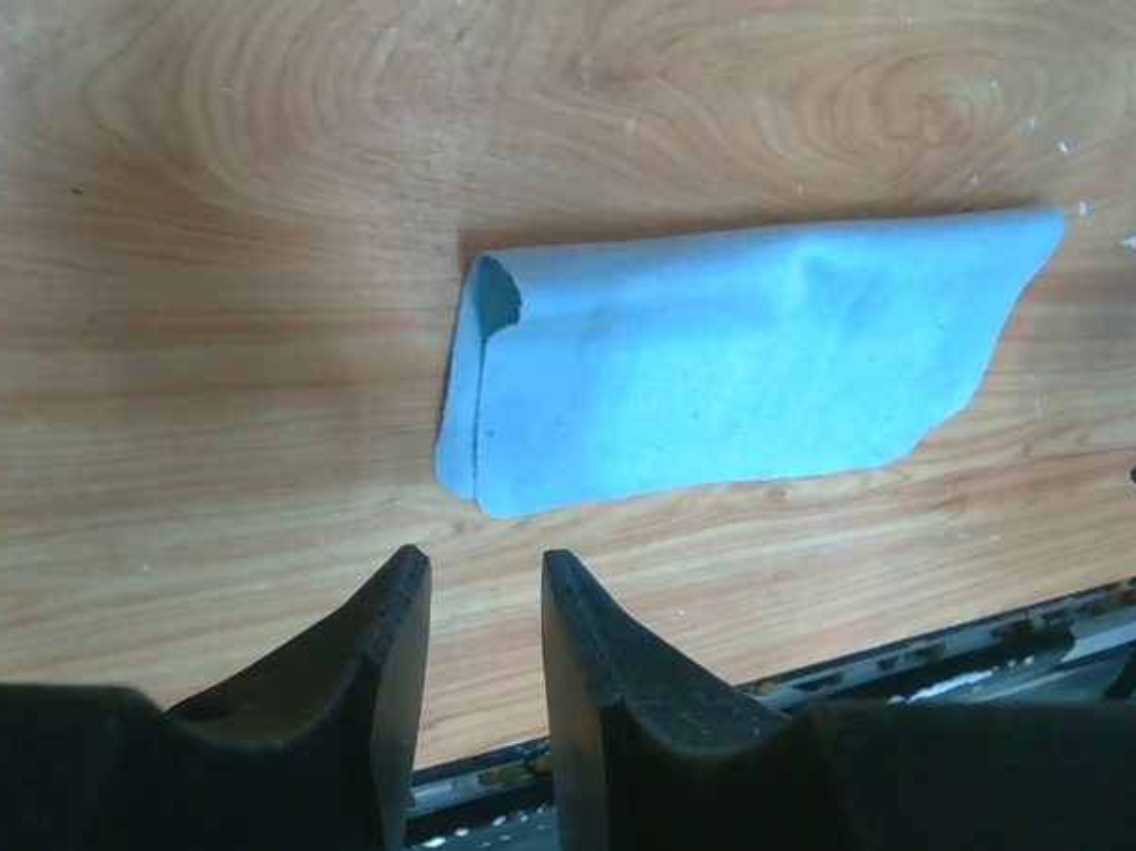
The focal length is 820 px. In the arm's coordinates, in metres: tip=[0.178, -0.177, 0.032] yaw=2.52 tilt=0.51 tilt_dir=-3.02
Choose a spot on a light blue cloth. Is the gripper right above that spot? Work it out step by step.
Light blue cloth: at (750, 353)
Where the gripper would land: (442, 491)
Gap right in the picture ≈ 0.070 m
Gap up in the picture ≈ 0.022 m
Picture right, in the arm's axes = (cos(yaw), sin(yaw)) = (cos(2.52), sin(2.52)) = (-0.813, 0.582)
Picture up, in the arm's axes = (-sin(yaw), cos(yaw)) = (-0.582, -0.813)
Move = gap right × picture right + gap up × picture up = 0.070 × (-0.813, 0.582) + 0.022 × (-0.582, -0.813) = (-0.070, 0.023) m
Target = tip + move = (0.178, -0.177) + (-0.070, 0.023) = (0.108, -0.154) m
Length of the move = √((-0.070)² + 0.023²) = 0.074 m
Lined up (within 0.02 m)? 0.074 ≥ 0.02, so no
